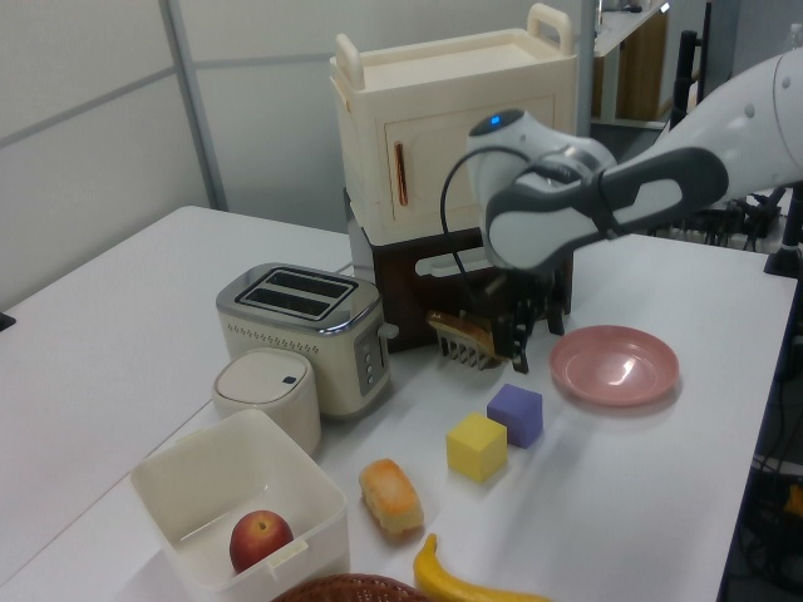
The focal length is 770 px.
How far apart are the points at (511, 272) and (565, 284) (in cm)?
12.9
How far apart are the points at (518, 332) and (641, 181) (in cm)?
35.6
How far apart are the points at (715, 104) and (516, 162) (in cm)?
24.5
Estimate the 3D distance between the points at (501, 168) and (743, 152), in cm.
28.2
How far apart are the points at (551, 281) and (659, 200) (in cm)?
29.6
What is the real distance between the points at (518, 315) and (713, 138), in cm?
38.5
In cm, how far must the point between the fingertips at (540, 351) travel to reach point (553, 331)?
4.4
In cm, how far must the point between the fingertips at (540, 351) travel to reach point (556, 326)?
4.6
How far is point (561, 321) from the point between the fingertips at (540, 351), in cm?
5.2
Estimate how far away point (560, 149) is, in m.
0.840
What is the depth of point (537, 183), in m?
0.790
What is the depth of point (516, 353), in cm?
100.1
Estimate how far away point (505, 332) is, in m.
0.981
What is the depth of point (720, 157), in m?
0.660
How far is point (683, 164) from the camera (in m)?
0.668
